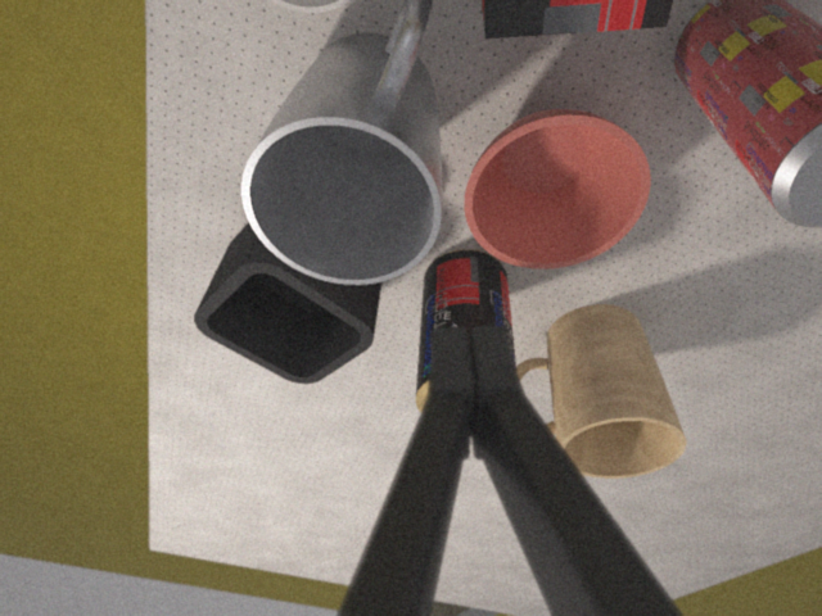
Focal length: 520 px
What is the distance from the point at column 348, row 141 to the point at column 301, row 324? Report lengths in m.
0.163m
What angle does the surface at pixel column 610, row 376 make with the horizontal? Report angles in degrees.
88°
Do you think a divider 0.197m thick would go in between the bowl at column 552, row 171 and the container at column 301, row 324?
no
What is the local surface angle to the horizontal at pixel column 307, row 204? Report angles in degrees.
88°
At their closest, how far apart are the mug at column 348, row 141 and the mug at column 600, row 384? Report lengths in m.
0.185m
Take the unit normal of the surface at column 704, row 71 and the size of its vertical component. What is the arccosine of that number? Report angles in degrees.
90°
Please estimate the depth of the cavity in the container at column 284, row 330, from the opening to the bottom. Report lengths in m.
0.066m
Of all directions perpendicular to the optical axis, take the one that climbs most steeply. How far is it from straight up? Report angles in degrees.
44°
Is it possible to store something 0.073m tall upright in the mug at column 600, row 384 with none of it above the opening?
yes
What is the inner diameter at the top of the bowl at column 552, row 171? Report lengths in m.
0.092m
